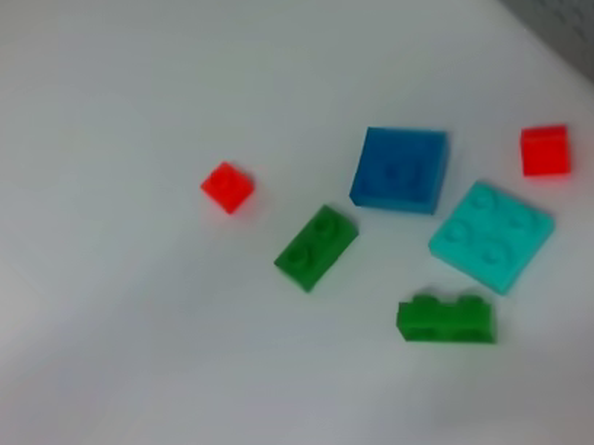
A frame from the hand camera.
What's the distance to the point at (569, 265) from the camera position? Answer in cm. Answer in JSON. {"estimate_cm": 31.2}
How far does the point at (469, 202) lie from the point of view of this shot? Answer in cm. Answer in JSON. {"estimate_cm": 32.3}
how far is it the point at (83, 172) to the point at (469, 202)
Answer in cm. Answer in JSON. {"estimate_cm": 18.1}
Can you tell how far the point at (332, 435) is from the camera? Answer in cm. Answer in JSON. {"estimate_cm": 31.3}
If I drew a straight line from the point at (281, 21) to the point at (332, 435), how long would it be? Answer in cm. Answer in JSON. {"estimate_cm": 19.1}
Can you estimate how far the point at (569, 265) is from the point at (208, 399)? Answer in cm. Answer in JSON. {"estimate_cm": 14.0}
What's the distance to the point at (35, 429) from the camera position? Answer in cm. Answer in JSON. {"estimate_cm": 35.4}
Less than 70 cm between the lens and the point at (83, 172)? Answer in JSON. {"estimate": true}
